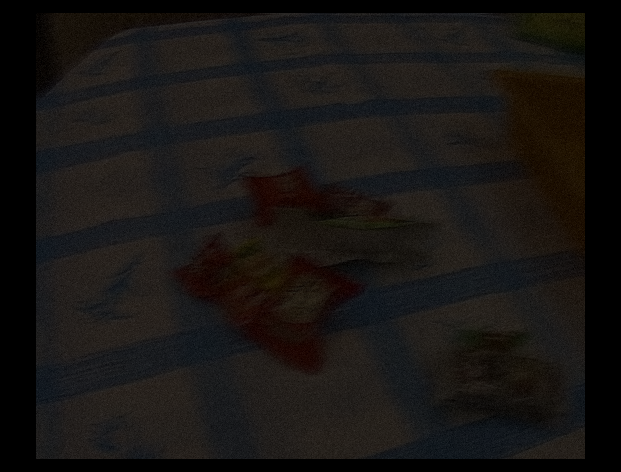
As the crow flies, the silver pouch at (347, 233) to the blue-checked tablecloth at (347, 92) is 25.4 centimetres.
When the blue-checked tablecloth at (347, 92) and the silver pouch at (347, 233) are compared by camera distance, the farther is the blue-checked tablecloth.
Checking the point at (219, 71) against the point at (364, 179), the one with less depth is the point at (364, 179).
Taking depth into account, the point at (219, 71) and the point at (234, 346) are 36.8 centimetres apart.
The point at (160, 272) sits 42.0 centimetres from the camera.
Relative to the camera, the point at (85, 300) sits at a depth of 39.8 centimetres.
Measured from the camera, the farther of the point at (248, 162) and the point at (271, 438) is the point at (248, 162).
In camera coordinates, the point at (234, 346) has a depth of 37.5 centimetres.
